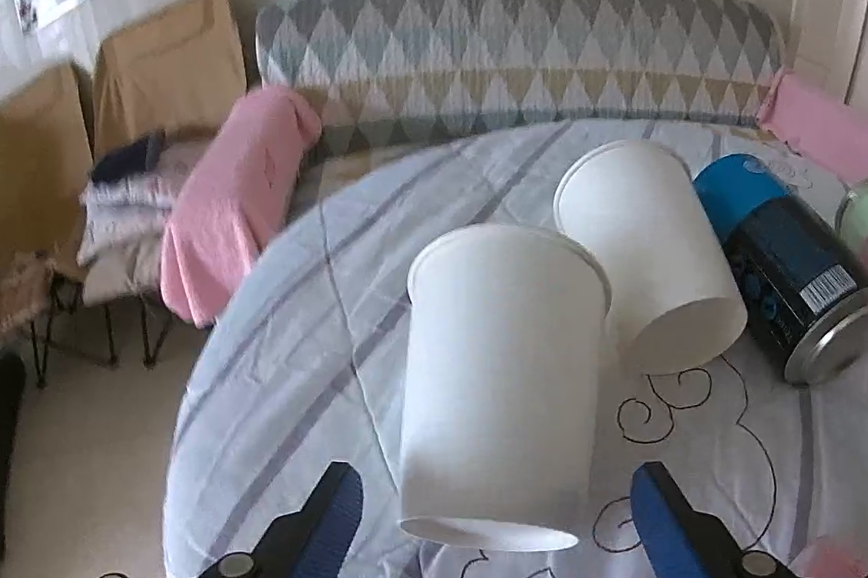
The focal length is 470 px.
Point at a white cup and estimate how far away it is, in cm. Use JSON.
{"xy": [510, 306], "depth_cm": 12.9}
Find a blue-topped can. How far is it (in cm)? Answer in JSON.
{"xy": [813, 302], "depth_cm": 15.6}
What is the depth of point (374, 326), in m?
0.208
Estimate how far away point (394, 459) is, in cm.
16.6
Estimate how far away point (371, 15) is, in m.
0.924
